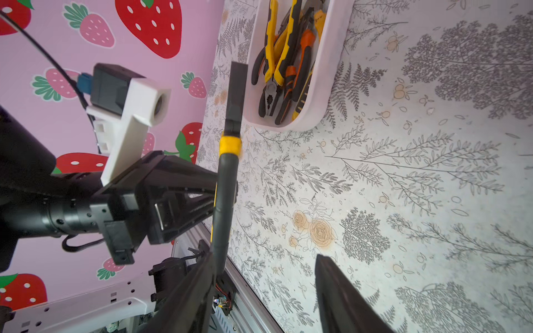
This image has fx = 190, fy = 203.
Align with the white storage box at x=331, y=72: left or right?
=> Right.
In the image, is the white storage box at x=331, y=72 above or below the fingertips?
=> Above.
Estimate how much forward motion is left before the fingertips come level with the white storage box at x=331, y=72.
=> 230 millimetres.
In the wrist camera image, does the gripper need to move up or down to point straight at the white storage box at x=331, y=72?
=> Up.
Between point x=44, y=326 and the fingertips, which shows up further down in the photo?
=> Point x=44, y=326.
